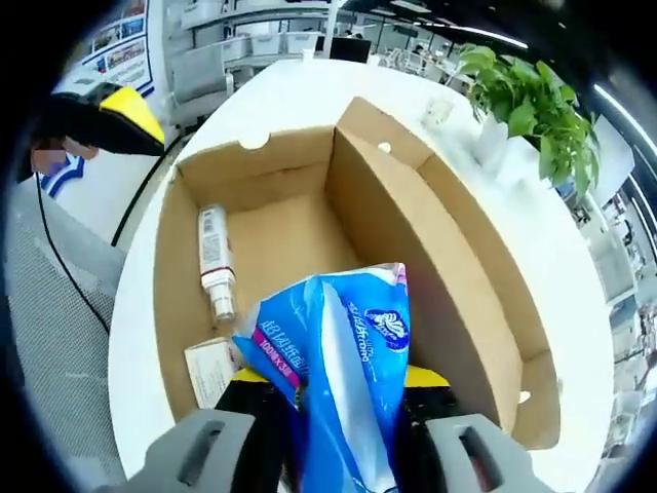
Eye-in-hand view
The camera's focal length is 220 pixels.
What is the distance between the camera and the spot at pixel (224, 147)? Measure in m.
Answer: Its depth is about 0.15m.
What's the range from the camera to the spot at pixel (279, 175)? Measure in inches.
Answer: About 8in.
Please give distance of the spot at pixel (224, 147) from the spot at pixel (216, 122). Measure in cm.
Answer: My estimate is 32cm.
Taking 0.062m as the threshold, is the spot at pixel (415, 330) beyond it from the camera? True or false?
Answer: true
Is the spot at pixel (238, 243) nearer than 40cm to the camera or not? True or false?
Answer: true
